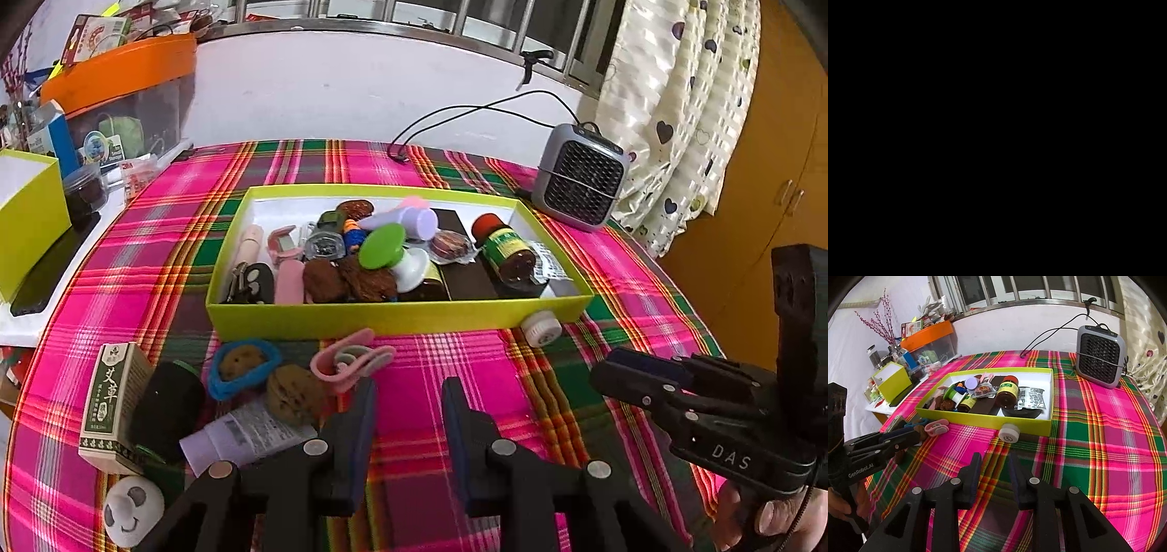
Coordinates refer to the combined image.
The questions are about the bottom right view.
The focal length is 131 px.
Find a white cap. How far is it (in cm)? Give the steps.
Location: (1009, 434)
Endpoints: (999, 431), (1019, 435)
Apparent size = √((1019 - 999)² + (435 - 431)²) = 20 px
Physical size ≈ 2.6 cm
Distance = focal length × physical size / apparent size = 131 × 2.6 / 20 = 17.0 cm
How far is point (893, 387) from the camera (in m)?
0.409
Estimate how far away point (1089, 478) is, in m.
0.118
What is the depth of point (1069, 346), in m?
0.455
